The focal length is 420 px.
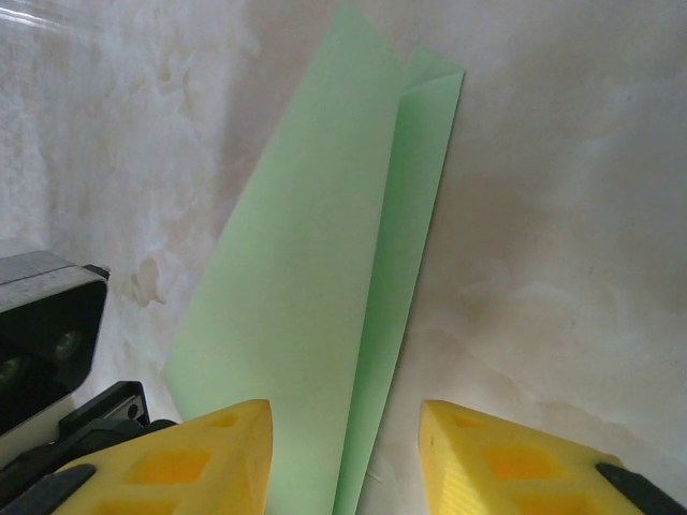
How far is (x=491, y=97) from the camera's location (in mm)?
93

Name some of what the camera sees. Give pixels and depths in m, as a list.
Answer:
- beige mottled tabletop (558, 214): 0.085 m

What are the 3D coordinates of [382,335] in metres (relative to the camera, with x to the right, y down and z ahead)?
(0.011, 0.021, 0.120)

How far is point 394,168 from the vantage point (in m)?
0.112

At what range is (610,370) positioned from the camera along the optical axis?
0.081 meters

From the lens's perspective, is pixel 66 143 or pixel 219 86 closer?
pixel 219 86

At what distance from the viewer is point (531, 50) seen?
0.282 feet

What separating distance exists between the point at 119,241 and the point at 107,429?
0.144m

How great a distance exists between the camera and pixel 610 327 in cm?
8.1

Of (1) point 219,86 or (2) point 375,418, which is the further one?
(1) point 219,86

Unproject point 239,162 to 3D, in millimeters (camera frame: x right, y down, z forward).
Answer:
(-40, -38, 161)

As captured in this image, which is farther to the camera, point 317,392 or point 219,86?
point 219,86

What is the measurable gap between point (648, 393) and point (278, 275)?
10.7 cm

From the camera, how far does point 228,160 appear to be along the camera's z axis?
0.167 m

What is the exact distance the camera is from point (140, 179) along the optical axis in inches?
8.98

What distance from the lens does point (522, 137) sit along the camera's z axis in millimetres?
89

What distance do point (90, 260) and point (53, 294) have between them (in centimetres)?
21.5

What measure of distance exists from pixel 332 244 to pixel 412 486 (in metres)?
0.073
